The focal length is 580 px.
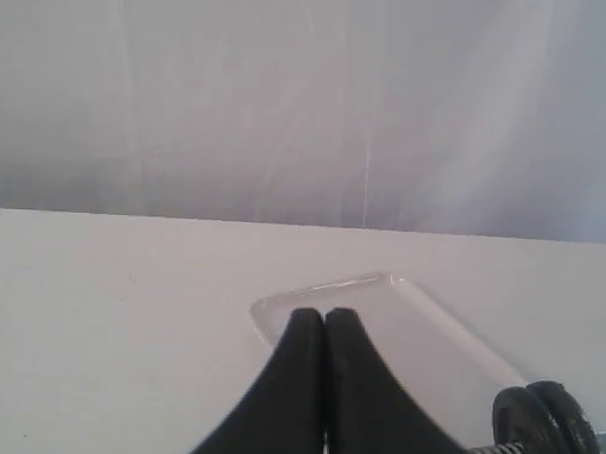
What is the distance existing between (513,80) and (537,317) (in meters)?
0.298

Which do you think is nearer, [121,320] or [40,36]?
[121,320]

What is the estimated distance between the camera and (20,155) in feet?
2.551

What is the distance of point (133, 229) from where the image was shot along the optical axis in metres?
0.753

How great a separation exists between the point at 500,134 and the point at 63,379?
586mm

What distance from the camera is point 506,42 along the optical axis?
702mm

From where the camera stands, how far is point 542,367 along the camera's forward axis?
0.549 metres

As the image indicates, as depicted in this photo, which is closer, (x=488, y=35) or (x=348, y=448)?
(x=348, y=448)

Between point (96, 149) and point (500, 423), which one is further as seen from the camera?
point (96, 149)

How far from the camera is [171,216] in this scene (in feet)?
2.719

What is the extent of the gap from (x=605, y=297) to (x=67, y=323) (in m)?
0.583

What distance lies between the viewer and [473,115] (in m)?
0.752

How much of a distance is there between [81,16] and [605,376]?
2.216ft

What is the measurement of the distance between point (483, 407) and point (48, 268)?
18.39 inches

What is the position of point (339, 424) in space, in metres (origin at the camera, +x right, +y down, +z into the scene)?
(0.005, 0.027, 0.083)

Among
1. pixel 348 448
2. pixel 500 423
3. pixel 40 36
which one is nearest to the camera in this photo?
pixel 348 448

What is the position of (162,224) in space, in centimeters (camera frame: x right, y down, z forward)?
(-18.6, -0.4, 77.9)

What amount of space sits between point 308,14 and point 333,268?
11.91 inches

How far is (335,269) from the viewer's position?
69.6cm

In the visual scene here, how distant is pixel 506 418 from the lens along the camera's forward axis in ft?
1.360

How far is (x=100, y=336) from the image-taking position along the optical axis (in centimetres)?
54.6

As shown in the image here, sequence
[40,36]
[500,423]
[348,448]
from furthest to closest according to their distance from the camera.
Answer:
[40,36] → [500,423] → [348,448]

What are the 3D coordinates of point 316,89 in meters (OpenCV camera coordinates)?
(0.017, -0.174, 0.734)
